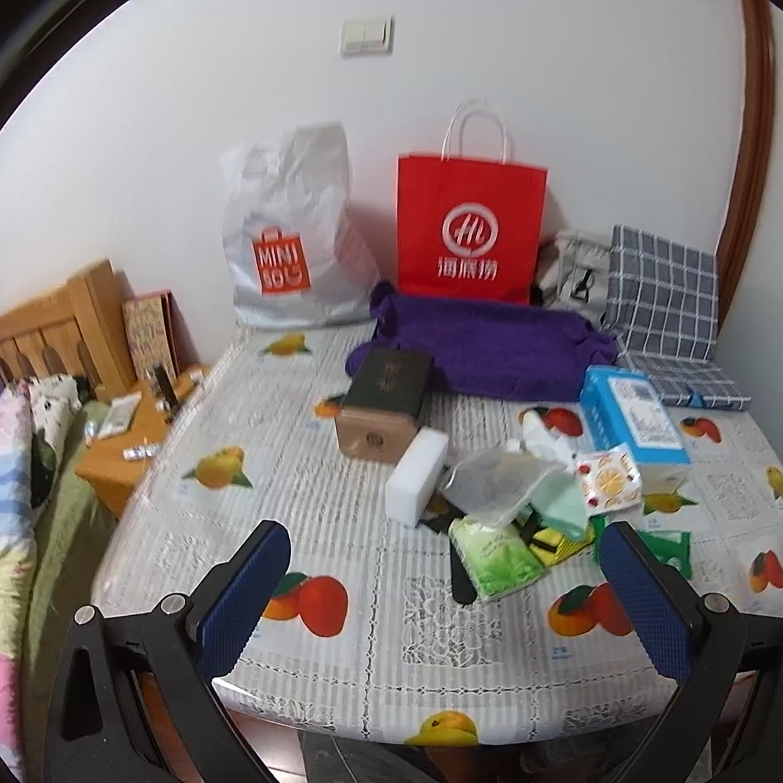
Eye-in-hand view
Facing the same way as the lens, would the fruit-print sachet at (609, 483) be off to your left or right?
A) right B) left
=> A)
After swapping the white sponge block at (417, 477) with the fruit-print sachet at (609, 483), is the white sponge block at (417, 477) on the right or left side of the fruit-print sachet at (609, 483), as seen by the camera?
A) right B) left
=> A)
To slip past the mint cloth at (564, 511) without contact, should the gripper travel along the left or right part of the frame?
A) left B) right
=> A)
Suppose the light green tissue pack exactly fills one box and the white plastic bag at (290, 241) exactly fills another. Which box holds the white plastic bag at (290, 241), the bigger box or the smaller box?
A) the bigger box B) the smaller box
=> A)
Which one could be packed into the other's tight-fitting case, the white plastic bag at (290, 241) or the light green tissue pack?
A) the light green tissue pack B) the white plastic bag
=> A)
